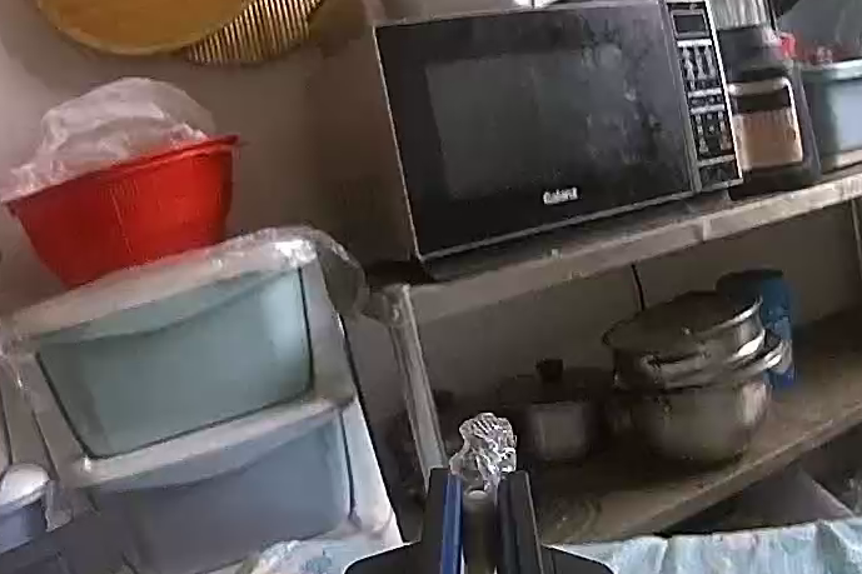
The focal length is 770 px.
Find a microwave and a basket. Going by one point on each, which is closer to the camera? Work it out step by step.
Microwave: pixel (458, 130), depth ~ 81.3 cm
Basket: pixel (90, 226), depth ~ 72.0 cm
Depths: 72.0 < 81.3
Closer: basket
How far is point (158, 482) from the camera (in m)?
0.724
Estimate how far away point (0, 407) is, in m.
0.716
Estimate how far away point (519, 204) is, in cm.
85.1
